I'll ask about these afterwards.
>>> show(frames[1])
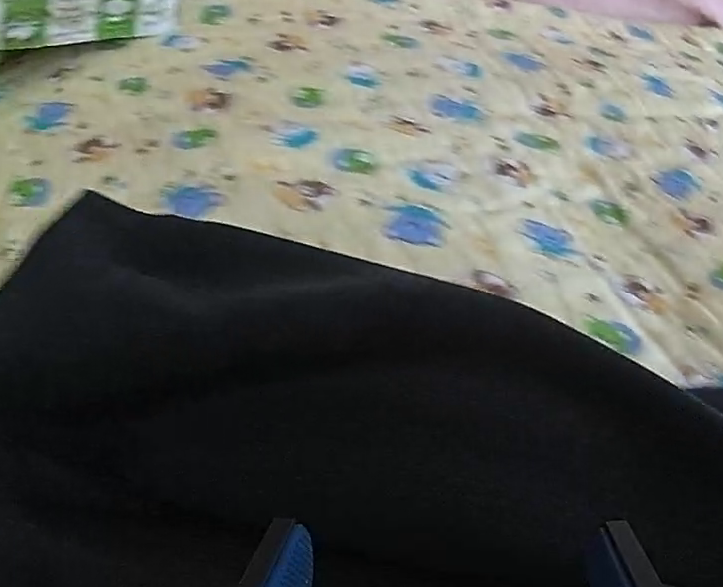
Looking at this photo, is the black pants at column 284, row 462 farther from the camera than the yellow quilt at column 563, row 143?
No.
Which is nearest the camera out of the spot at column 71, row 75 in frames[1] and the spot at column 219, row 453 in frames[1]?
The spot at column 219, row 453 in frames[1].
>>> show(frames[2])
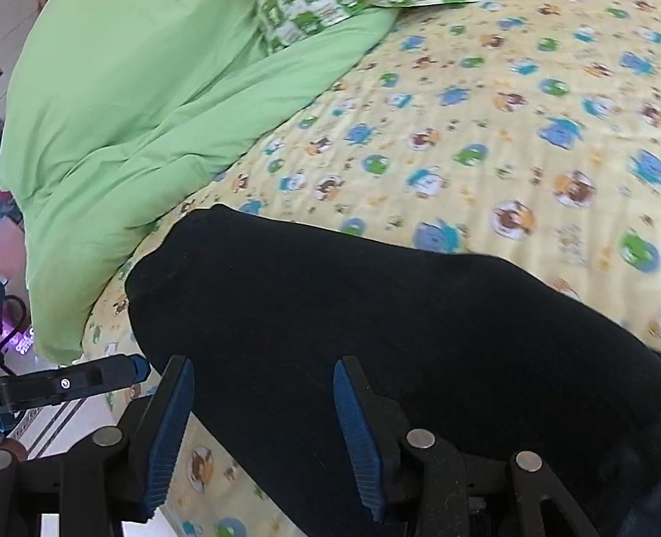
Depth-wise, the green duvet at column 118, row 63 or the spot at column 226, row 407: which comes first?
The spot at column 226, row 407.
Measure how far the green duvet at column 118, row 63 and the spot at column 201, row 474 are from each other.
Around 59.0 centimetres.
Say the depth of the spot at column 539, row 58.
Around 28.8 centimetres.
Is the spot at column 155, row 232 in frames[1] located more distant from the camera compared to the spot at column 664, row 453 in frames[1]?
Yes.
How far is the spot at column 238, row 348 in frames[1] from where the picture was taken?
Around 18.8 centimetres.
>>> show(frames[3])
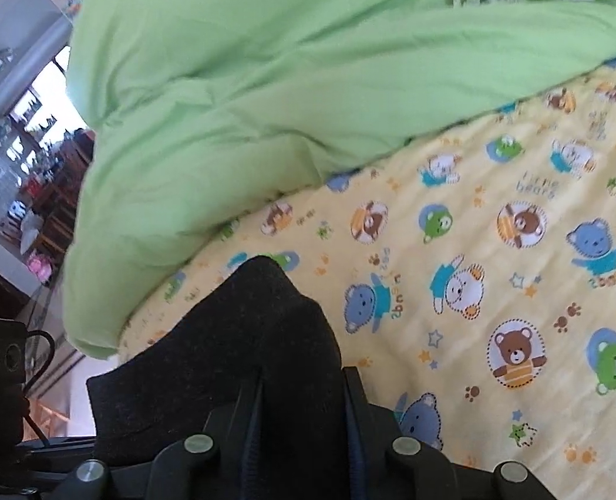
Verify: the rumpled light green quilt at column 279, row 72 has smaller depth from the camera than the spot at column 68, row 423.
Yes.
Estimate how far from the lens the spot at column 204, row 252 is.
Around 31.2 centimetres.
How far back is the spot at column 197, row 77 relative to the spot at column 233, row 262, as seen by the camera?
Around 11.3 centimetres.
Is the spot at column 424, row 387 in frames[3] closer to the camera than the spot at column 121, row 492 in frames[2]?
No.
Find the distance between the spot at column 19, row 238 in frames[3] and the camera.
Around 327.3 centimetres.
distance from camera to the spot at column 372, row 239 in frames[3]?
Around 23.0 centimetres.
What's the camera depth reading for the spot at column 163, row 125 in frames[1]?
Around 37.6 centimetres.
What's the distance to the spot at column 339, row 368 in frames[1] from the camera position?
Around 19.2 centimetres.
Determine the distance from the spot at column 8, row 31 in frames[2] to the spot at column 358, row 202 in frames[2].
Around 301.9 centimetres.
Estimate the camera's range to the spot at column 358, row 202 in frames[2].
Around 30.4 centimetres.
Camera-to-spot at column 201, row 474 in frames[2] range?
Around 20.7 centimetres.
